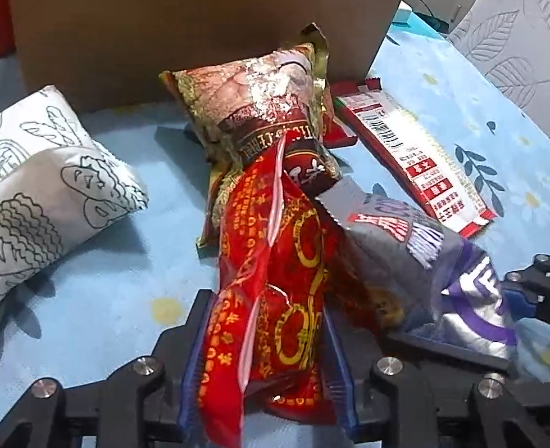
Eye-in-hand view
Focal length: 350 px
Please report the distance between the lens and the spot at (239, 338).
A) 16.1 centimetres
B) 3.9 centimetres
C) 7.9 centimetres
C) 7.9 centimetres

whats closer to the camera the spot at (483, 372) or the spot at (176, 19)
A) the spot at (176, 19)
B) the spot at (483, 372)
B) the spot at (483, 372)

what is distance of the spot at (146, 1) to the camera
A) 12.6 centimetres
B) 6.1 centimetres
A) 12.6 centimetres

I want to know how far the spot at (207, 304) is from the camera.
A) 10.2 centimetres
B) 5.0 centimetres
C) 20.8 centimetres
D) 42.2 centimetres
A) 10.2 centimetres

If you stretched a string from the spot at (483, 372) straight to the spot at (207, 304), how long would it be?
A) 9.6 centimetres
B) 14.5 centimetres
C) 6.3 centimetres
A) 9.6 centimetres

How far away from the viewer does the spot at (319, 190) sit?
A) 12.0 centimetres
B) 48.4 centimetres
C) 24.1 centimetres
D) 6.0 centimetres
A) 12.0 centimetres

